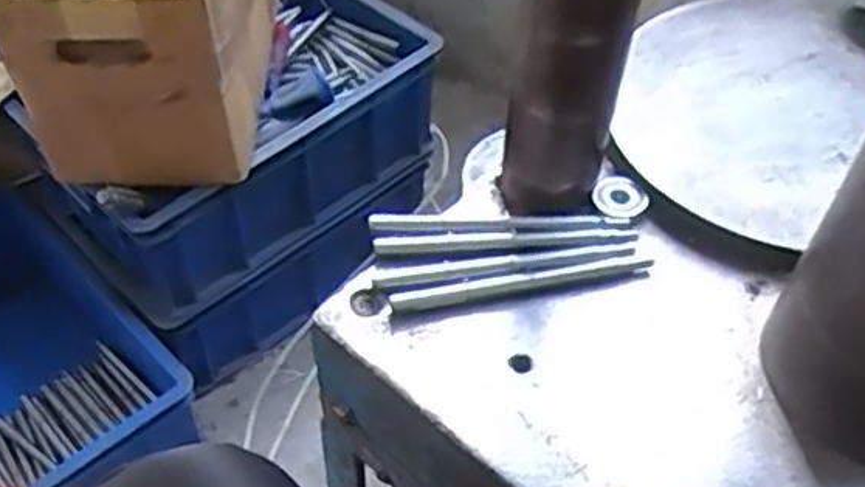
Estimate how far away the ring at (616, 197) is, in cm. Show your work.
Edge pixels: (591, 197), (648, 197)
Physical span ~ 3.8 cm
Span in the image = 648 - 591 = 57 px
Focal length ~ 890 px
Distance from the camera = focal length * physical span / span in the image = 890 * 3.8 / 57 = 59.3 cm
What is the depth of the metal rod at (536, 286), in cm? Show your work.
Edge pixels: (390, 308), (652, 261)
Physical span ~ 16.3 cm
Span in the image = sqrt((652 - 390)**2 + (308 - 261)**2) = 266 px
Distance from the camera = focal length * physical span / span in the image = 890 * 16.3 / 266 = 54.5 cm
